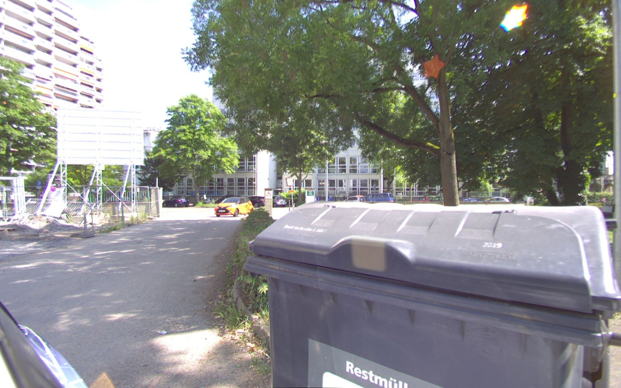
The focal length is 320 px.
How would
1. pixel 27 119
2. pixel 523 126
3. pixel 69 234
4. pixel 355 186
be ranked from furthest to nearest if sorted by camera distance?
pixel 355 186, pixel 27 119, pixel 523 126, pixel 69 234

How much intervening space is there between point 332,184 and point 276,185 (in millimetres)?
10503

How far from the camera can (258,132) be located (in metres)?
10.7

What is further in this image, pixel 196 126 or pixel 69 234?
pixel 196 126

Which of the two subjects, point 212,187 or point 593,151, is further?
point 212,187

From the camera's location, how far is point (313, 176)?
54.3m

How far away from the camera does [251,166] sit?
192 ft

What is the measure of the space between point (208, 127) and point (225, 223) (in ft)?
97.9

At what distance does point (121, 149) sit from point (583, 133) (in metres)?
24.0

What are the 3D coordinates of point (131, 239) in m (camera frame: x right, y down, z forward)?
(-6.47, 1.69, 11.96)

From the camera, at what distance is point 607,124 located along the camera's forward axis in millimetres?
11014

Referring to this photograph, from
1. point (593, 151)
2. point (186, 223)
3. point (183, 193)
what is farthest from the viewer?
point (183, 193)

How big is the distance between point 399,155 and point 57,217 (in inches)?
984

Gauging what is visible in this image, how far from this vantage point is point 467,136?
551 inches

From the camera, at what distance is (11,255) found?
8907 mm

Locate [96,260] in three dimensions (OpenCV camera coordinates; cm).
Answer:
(-514, 162, 792)

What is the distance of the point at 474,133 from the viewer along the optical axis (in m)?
13.9

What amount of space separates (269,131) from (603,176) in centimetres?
1950

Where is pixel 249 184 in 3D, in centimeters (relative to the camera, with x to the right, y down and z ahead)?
(-1013, -155, 5800)

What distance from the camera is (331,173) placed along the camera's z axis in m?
55.7

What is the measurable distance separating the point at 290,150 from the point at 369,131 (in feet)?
12.5

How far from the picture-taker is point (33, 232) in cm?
1329

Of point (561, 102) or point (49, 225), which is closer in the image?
point (561, 102)
